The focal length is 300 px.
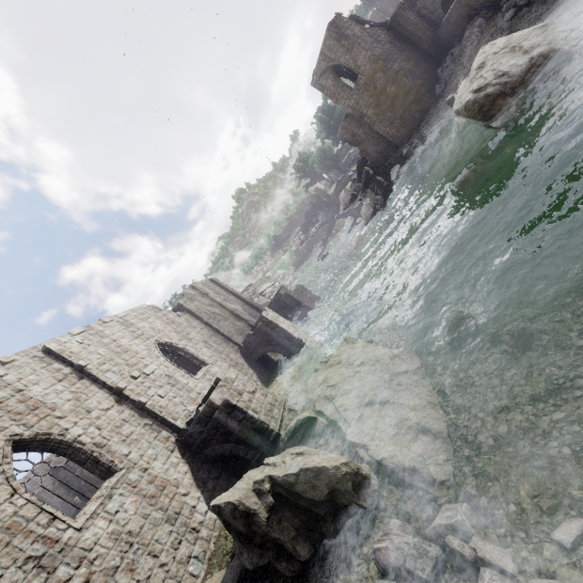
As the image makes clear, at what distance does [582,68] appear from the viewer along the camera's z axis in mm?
11480

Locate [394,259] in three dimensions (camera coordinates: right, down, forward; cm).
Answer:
(639, -196, 1867)

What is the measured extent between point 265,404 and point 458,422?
7806 mm

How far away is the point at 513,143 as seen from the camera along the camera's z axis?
42.1 feet

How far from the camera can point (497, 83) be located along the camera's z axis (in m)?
12.1

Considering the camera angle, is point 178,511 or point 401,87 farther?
point 401,87

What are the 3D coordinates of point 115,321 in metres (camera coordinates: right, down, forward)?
(-9.66, 1.62, 16.50)

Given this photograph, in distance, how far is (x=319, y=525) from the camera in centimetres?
682

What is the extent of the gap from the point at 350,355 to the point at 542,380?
21.0 feet

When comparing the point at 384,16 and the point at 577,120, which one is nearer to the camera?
the point at 577,120

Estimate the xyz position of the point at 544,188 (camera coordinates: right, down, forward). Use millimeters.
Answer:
(8525, -3467, 10084)

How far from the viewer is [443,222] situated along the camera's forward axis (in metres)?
15.7

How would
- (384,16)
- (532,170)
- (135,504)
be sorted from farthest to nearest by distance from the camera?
(384,16)
(532,170)
(135,504)

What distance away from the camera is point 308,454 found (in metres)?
7.47

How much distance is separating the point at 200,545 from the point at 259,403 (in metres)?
4.65

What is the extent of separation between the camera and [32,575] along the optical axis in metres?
6.92

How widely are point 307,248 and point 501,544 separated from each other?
72.3m

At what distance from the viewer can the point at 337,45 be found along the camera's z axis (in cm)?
2644

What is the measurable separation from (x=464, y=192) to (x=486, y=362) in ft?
30.4

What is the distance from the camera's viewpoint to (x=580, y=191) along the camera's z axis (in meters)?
8.54

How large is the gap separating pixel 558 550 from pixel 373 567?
10.3 ft

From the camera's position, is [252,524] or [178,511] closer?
[252,524]

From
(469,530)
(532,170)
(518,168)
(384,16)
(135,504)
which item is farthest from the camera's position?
(384,16)
